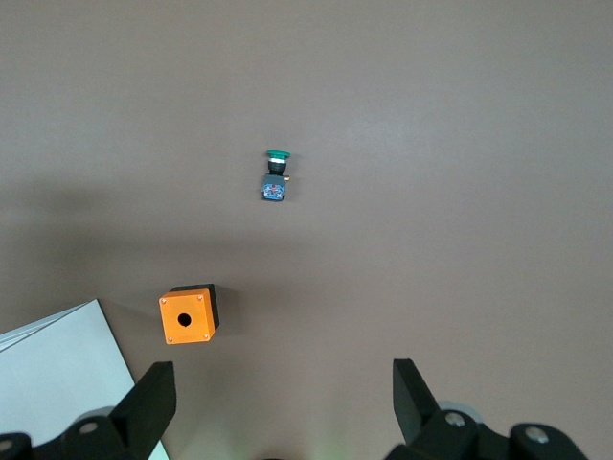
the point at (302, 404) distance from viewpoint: 674 millimetres
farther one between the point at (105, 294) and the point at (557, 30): The point at (105, 294)
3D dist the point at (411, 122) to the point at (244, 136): 270 millimetres
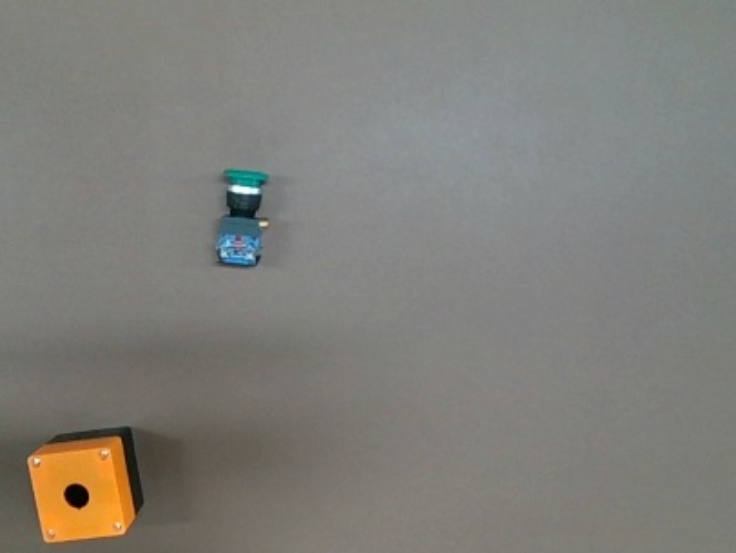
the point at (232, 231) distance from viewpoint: 582 millimetres
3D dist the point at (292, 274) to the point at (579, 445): 301 millimetres
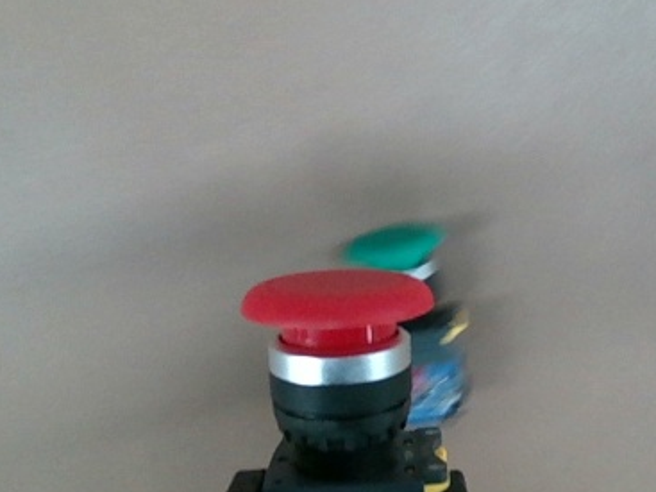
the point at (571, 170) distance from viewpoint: 277 millimetres
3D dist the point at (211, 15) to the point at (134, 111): 53 millimetres
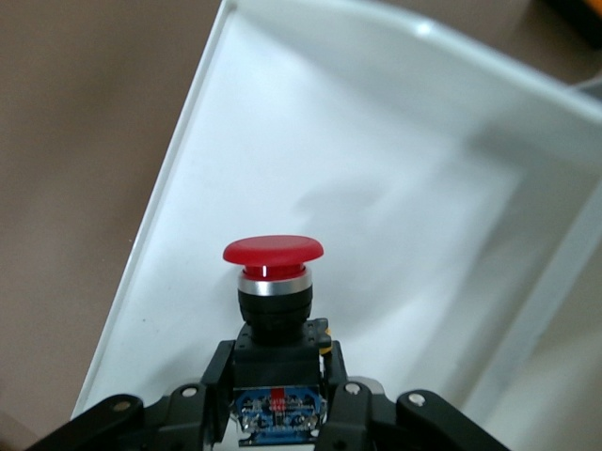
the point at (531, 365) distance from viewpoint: 303 millimetres
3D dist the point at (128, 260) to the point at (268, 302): 271 millimetres
